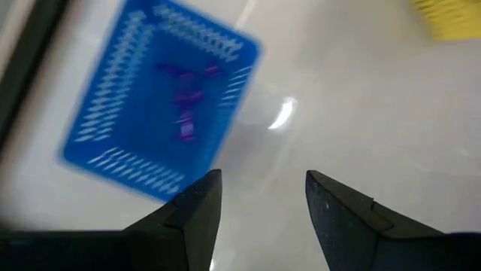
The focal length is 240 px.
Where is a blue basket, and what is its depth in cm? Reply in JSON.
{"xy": [164, 94], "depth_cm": 24.2}
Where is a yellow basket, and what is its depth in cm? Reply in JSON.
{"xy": [452, 15], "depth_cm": 23.7}
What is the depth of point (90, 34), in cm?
23.5
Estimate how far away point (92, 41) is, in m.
0.236
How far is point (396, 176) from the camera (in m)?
0.283
